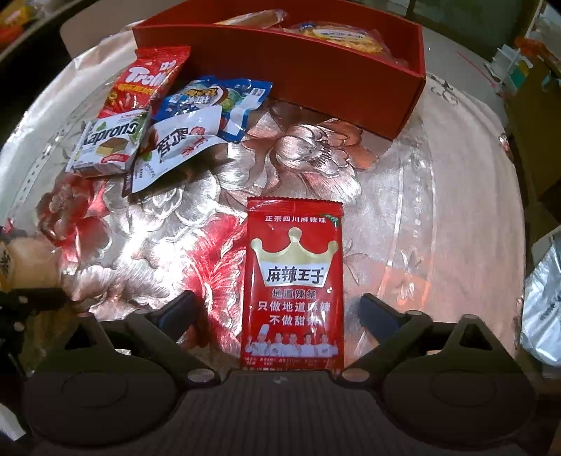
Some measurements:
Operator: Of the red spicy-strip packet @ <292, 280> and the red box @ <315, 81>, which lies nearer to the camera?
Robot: the red spicy-strip packet
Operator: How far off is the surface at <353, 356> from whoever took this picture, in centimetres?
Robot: 13.8 cm
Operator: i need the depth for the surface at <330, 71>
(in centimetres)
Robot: 16.6 cm
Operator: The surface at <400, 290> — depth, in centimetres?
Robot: 15.2 cm
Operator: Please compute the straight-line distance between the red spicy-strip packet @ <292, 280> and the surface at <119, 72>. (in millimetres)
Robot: 340 mm
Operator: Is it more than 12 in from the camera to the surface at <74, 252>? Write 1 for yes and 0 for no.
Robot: 0
